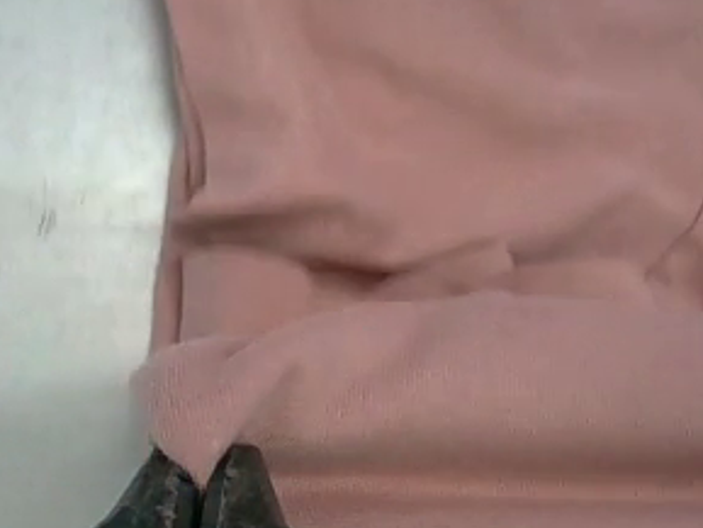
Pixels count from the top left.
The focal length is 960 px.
What is the true 3D distance from the spot at <499, 115> to the spot at <319, 147>? (in centimetres)

5.8

For this photo, is the spot at <529, 13> or the spot at <215, 302> closer to the camera?

spot at <215, 302>

Please report the distance between the lens and the spot at <687, 225>. (in centimetres)

30.7

Not the pixel distance, the real one: how far is the spot at <456, 195> from the spot at <229, 298>? (in centimetres)

7.3

